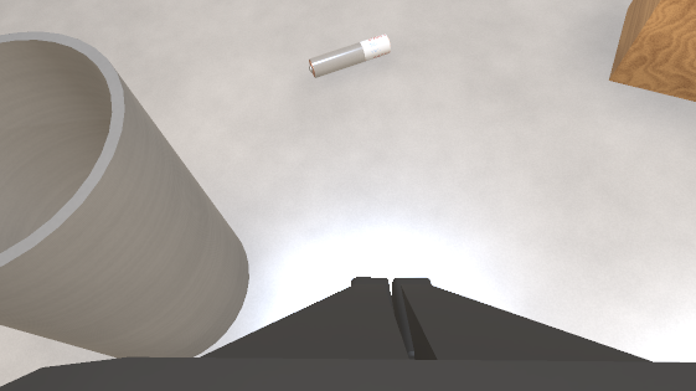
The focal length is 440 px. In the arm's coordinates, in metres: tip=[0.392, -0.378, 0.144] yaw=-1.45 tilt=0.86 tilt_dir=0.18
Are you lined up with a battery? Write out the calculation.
Battery: at (349, 56)
Spot straight below the gripper: (386, 351)
Error right in the picture ≈ -0.014 m
Error up in the picture ≈ 0.151 m
Picture right, in the arm's axes = (cos(yaw), sin(yaw)) = (cos(-1.45), sin(-1.45)) = (0.121, -0.993)
Picture up, in the arm's axes = (-sin(yaw), cos(yaw)) = (0.993, 0.121)
Move = error right × picture right + error up × picture up = -0.014 × (0.121, -0.993) + 0.151 × (0.993, 0.121) = (0.148, 0.032) m
Goal = tip + move = (0.392, -0.378) + (0.148, 0.032) = (0.540, -0.346) m
Length of the move = √(0.148² + 0.032²) = 0.151 m
Lined up (within 0.02 m)? 0.151 ≥ 0.02, so no
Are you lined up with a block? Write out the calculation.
Block: at (679, 45)
Spot straight below the gripper: (386, 351)
Error right in the picture ≈ 0.133 m
Error up in the picture ≈ 0.126 m
Picture right, in the arm's axes = (cos(yaw), sin(yaw)) = (cos(-1.45), sin(-1.45)) = (0.121, -0.993)
Picture up, in the arm's axes = (-sin(yaw), cos(yaw)) = (0.993, 0.121)
Move = error right × picture right + error up × picture up = 0.133 × (0.121, -0.993) + 0.126 × (0.993, 0.121) = (0.141, -0.117) m
Goal = tip + move = (0.392, -0.378) + (0.141, -0.117) = (0.533, -0.495) m
Length of the move = √(0.141² + (-0.117)²) = 0.183 m
Lined up (within 0.02 m)? 0.183 ≥ 0.02, so no
